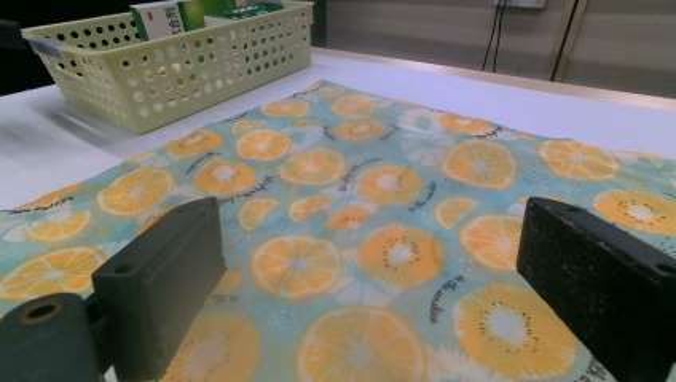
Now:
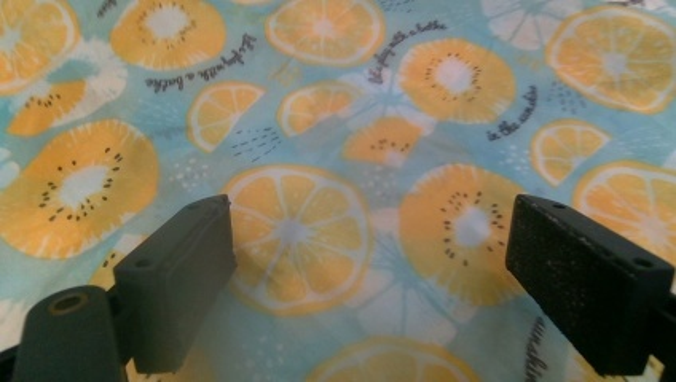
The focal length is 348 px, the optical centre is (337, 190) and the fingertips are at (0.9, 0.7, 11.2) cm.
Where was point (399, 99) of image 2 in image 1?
[356, 197]
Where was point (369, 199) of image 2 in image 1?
[340, 245]
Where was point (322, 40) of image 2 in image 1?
[311, 173]
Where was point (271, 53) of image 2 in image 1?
[282, 183]
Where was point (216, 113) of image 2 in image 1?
[252, 213]
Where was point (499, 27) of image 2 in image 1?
[412, 156]
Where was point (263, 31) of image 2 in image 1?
[277, 173]
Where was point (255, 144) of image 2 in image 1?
[275, 225]
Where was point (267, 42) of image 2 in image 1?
[279, 178]
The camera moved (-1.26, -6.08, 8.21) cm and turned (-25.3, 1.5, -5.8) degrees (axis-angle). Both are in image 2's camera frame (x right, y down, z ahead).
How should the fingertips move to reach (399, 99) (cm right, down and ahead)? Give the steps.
Same point in image 1: (356, 197)
Lens distortion: small
Corrected for the turn = (356, 197) rotated by (25.3, -1.5, 5.8) degrees = (356, 36)
Disparity in y = 36 − 99 = -63 px
Pixels from centre = 36 − 190 = -154 px
Depth = (focal length × move down − pixels from centre × move ahead) ÷ disparity = (348 × (-6.08) − (-154) × 8.21) ÷ (-63) = (-2115.84 − (-1264.34)) ÷ (-63) = -851.5 ÷ (-63) = 13.5 cm
Right of the camera = (x − centre x) × depth ÷ focal length = (399 − 337) × 13.5 ÷ 348 = 2.4 cm
Down from the camera = (y − centre y) × depth ÷ focal length = (99 − 190) × 13.5 ÷ 348 = -3.5 cm
From the fingertips = (right, down, depth) − fingertips = (2.4, -3.5, 13.5) − (0.9, 0.7, 11.2) = (1.5, -4.2, 2.3) cm
Between the fingers? no
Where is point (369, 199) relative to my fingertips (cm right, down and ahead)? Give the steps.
Same point in image 1: (340, 245)
Lens distortion: small
Corrected for the turn = (340, 245) rotated by (25.3, -1.5, 5.8) degrees = (333, 88)
Disparity in y = 88 − 199 = -111 px
Pixels from centre = 88 − 190 = -102 px
Depth = (focal length × move down − pixels from centre × move ahead) ÷ disparity = (348 × (-6.08) − (-102) × 8.21) ÷ (-111) = (-2115.84 − (-837.42)) ÷ (-111) = -1278.42 ÷ (-111) = 11.5 cm
Right of the camera = (x − centre x) × depth ÷ focal length = (369 − 337) × 11.5 ÷ 348 = 1.1 cm
Down from the camera = (y − centre y) × depth ÷ focal length = (199 − 190) × 11.5 ÷ 348 = 0.3 cm
From the fingertips = (right, down, depth) − fingertips = (1.1, 0.3, 11.5) − (0.9, 0.7, 11.2) = (0.2, -0.4, 0.3) cm
Between the fingers? yes
